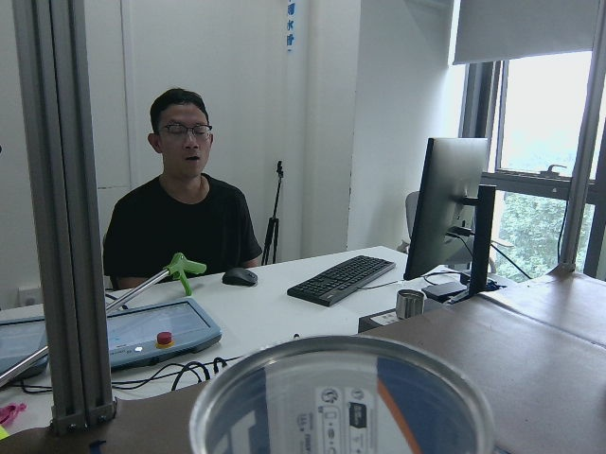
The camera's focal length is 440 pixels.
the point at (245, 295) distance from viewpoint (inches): 48.3
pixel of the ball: No ball in this image
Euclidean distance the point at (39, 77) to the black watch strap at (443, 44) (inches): Not in view
